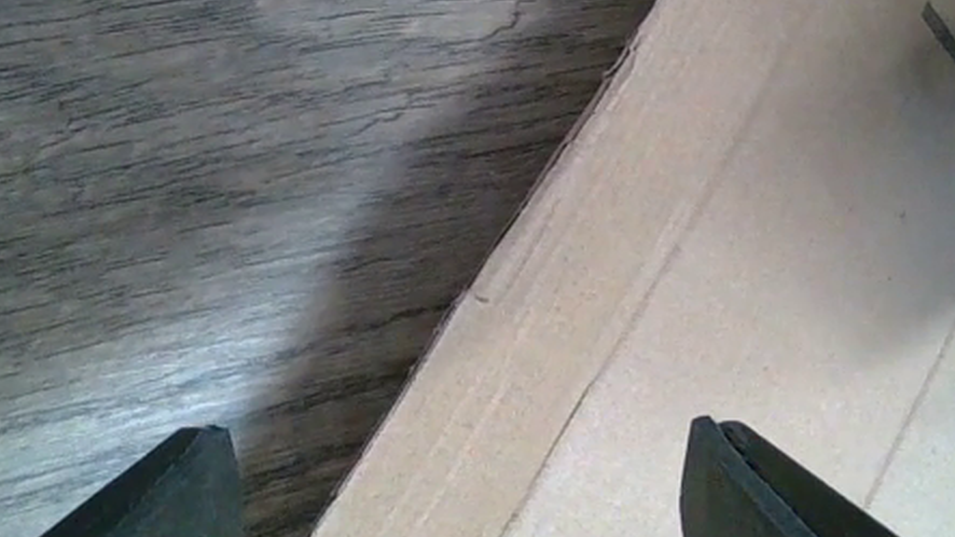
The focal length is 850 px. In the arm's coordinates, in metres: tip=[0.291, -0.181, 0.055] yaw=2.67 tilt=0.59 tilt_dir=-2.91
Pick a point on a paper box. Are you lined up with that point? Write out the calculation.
Paper box: pixel (753, 244)
Where the gripper would land: (326, 362)
Gap right in the image ≈ 0.092 m
Gap up in the image ≈ 0.012 m
Image right, in the arm's axes = (cos(yaw), sin(yaw)) = (cos(2.67), sin(2.67)) = (-0.891, 0.454)
Image up, in the arm's axes = (-sin(yaw), cos(yaw)) = (-0.454, -0.891)
Move = gap right × image right + gap up × image up = 0.092 × (-0.891, 0.454) + 0.012 × (-0.454, -0.891) = (-0.087, 0.031) m
New position = tip + move = (0.291, -0.181) + (-0.087, 0.031) = (0.204, -0.150) m
Distance to move = √((-0.087)² + 0.031²) = 0.092 m
Lined up (within 0.02 m)? 0.092 ≥ 0.02, so no
